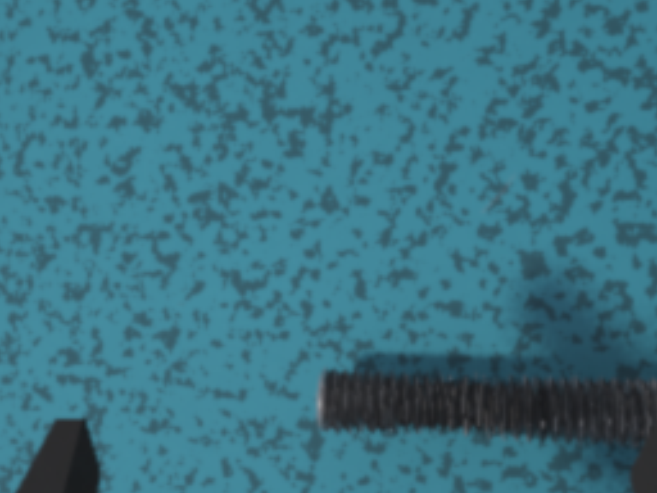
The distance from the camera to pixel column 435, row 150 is 20.4 centimeters.
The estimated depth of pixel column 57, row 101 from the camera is 22.3 centimeters.
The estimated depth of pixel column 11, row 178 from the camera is 22.3 centimeters.
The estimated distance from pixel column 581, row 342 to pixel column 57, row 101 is 15.4 centimeters.
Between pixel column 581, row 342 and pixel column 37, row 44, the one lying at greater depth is pixel column 37, row 44.
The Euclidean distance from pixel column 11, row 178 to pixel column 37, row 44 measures 3.8 centimeters.
